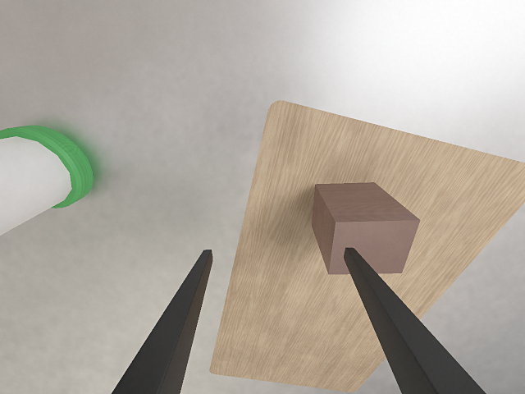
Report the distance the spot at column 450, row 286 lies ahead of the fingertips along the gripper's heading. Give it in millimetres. 108 millimetres
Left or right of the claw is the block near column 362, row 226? right
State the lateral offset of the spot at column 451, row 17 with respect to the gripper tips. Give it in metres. right by 0.15 metres
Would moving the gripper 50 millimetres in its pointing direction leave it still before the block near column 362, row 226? nope
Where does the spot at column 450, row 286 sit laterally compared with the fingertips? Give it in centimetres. right by 27 centimetres
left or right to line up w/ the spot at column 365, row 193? right
